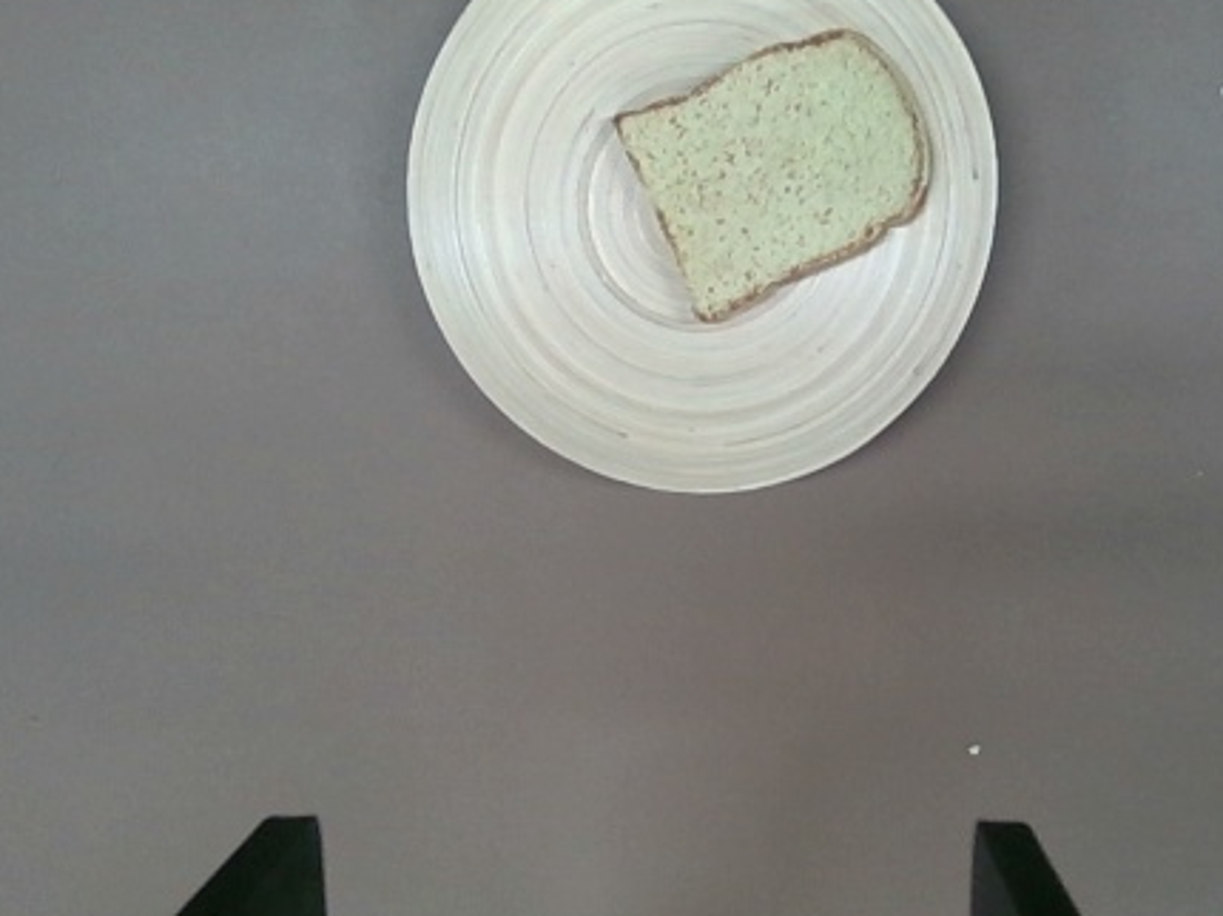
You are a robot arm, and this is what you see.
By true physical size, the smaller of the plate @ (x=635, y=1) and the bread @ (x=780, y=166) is the bread.
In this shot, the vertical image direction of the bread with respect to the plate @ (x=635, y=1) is down.
